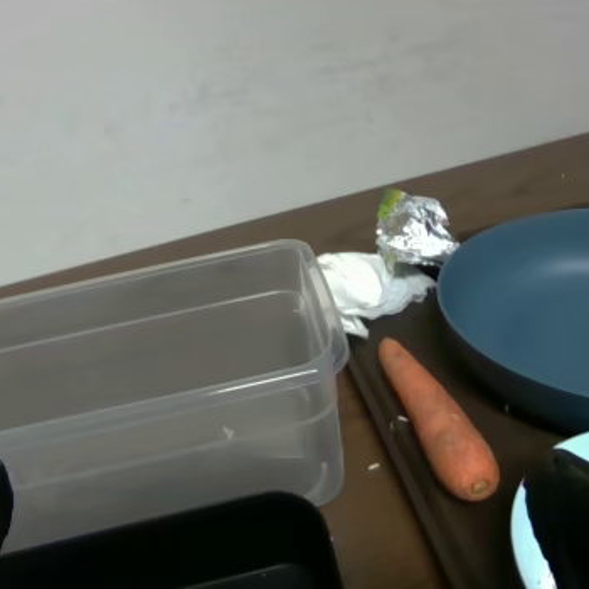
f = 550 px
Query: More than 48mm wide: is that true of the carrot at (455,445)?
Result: No
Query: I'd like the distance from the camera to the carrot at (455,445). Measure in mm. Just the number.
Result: 263
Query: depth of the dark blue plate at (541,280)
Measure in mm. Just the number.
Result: 390
